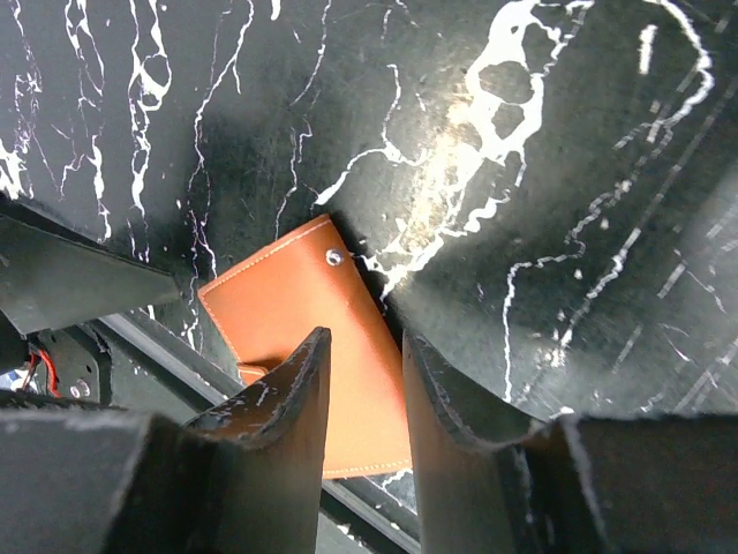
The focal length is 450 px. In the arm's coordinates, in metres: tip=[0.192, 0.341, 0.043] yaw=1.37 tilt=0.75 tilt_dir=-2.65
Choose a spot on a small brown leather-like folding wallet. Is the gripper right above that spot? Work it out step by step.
Small brown leather-like folding wallet: at (301, 285)
Spot straight below the gripper: (410, 310)
Gap right in the picture ≈ -0.038 m
Gap up in the picture ≈ 0.008 m
Picture right, in the arm's axes = (cos(yaw), sin(yaw)) = (cos(1.37), sin(1.37)) = (0.199, 0.980)
Picture up, in the arm's axes = (-sin(yaw), cos(yaw)) = (-0.980, 0.199)
Move = gap right * picture right + gap up * picture up = -0.038 * (0.199, 0.980) + 0.008 * (-0.980, 0.199) = (-0.015, -0.036) m
New position = tip + move = (0.192, 0.341) + (-0.015, -0.036) = (0.177, 0.305) m
Distance to move = sqrt((-0.015)^2 + (-0.036)^2) = 0.039 m
Lined up (within 0.02 m)? 0.039 >= 0.02, so no
